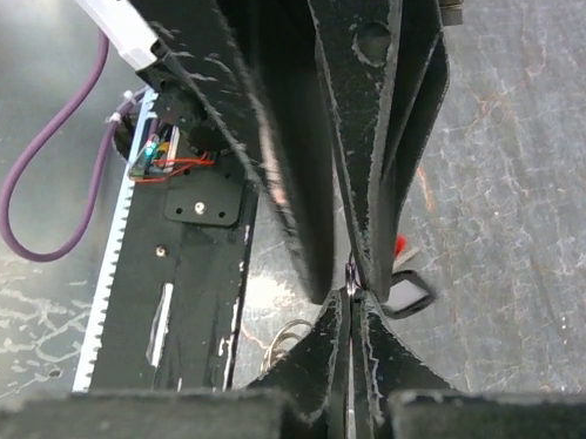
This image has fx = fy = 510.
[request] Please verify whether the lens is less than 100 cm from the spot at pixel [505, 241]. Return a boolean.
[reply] True
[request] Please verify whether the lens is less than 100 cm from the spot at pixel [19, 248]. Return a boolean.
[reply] True
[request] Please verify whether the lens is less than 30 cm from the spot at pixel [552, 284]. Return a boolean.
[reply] False
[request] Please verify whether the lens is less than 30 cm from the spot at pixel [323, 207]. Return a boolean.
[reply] True
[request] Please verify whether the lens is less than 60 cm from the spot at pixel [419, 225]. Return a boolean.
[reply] True
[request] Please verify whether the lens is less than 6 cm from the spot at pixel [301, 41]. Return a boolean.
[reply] False
